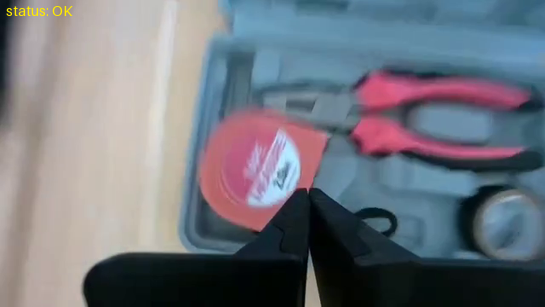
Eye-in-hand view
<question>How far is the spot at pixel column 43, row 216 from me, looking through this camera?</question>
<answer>around 0.160 m</answer>
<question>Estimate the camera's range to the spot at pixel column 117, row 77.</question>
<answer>around 0.172 m</answer>
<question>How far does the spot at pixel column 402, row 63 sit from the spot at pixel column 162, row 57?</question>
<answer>around 0.148 m</answer>
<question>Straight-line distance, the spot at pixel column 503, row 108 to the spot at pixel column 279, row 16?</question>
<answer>around 0.142 m</answer>
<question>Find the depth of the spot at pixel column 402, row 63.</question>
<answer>around 0.162 m</answer>
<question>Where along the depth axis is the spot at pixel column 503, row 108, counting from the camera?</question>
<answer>around 0.160 m</answer>
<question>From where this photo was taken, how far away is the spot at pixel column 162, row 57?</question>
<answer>around 0.175 m</answer>
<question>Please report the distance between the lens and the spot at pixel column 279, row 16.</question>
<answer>around 0.164 m</answer>
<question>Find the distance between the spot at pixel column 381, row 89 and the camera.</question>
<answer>around 0.159 m</answer>
